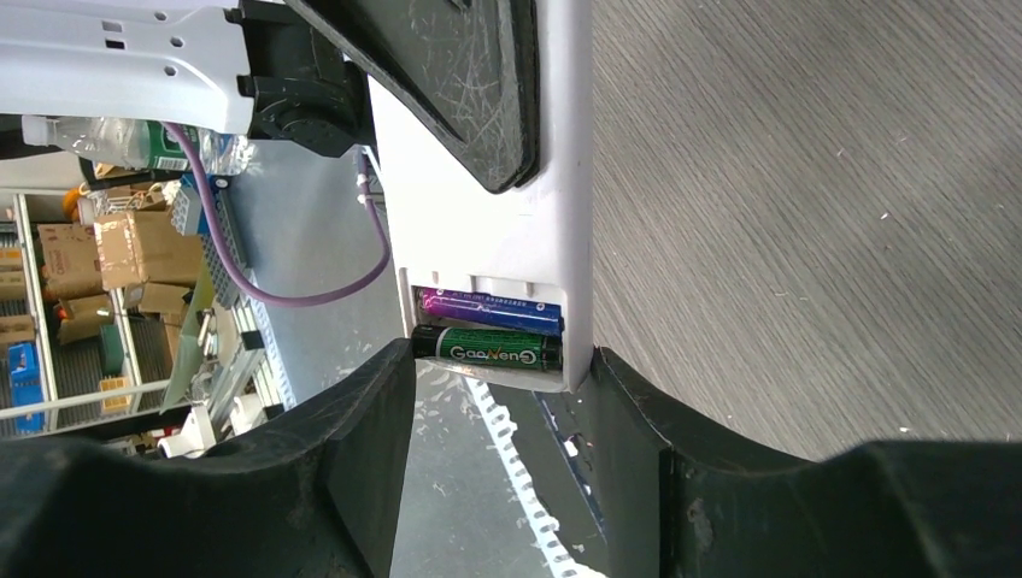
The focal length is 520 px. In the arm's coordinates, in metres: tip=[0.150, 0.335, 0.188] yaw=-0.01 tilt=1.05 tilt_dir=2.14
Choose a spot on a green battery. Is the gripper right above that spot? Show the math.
Green battery: pixel (488, 347)
Where the gripper would land: (503, 349)
Offset right in the image: about 0.004 m
Offset up in the image: about 0.002 m
Image right, in the arm's axes = (cos(yaw), sin(yaw)) = (cos(-0.01), sin(-0.01)) = (1.000, -0.010)
Image up, in the arm's axes = (-sin(yaw), cos(yaw)) = (0.010, 1.000)
Move = offset right * image right + offset up * image up = 0.004 * (1.000, -0.010) + 0.002 * (0.010, 1.000) = (0.004, 0.002) m
New position = tip + move = (0.150, 0.335) + (0.004, 0.002) = (0.154, 0.337) m
Length of the move = sqrt(0.004^2 + 0.002^2) = 0.004 m
Lined up (within 0.02 m)? 0.004 < 0.02, so yes
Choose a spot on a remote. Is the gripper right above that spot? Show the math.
Remote: pixel (482, 229)
Where the gripper would land: (503, 349)
Offset right in the image: about 0.012 m, after correcting for the viewing angle (in raw pixels, the point is left of the landing spot)
Offset up in the image: about 0.033 m
Image right, in the arm's axes = (cos(yaw), sin(yaw)) = (cos(-0.01), sin(-0.01)) = (1.000, -0.010)
Image up, in the arm's axes = (-sin(yaw), cos(yaw)) = (0.010, 1.000)
Move = offset right * image right + offset up * image up = 0.012 * (1.000, -0.010) + 0.033 * (0.010, 1.000) = (0.012, 0.033) m
New position = tip + move = (0.150, 0.335) + (0.012, 0.033) = (0.162, 0.368) m
Length of the move = sqrt(0.012^2 + 0.033^2) = 0.035 m
Lined up (within 0.02 m)? 0.035 >= 0.02, so no
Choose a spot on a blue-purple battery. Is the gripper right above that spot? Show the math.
Blue-purple battery: pixel (488, 310)
Where the gripper would land: (503, 349)
Offset right in the image: about 0.006 m, after correcting for the viewing angle (in raw pixels, the point is left of the landing spot)
Offset up in the image: about 0.012 m
Image right, in the arm's axes = (cos(yaw), sin(yaw)) = (cos(-0.01), sin(-0.01)) = (1.000, -0.010)
Image up, in the arm's axes = (-sin(yaw), cos(yaw)) = (0.010, 1.000)
Move = offset right * image right + offset up * image up = 0.006 * (1.000, -0.010) + 0.012 * (0.010, 1.000) = (0.006, 0.012) m
New position = tip + move = (0.150, 0.335) + (0.006, 0.012) = (0.156, 0.347) m
Length of the move = sqrt(0.006^2 + 0.012^2) = 0.013 m
Lined up (within 0.02 m)? 0.013 < 0.02, so yes
